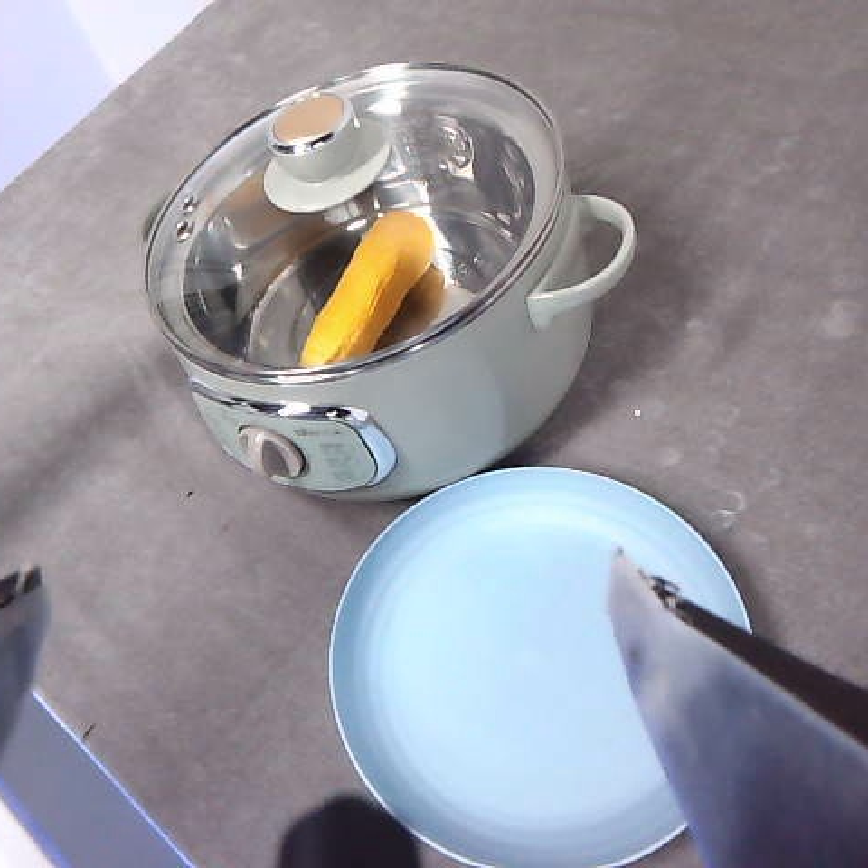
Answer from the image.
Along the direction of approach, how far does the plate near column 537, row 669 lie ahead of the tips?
0.217 m

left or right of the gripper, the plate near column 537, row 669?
Right

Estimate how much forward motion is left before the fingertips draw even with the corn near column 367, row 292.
0.368 m

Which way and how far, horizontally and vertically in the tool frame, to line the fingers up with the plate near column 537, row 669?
0.100 m to the right, then 0.182 m down

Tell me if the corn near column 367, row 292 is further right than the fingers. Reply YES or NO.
YES

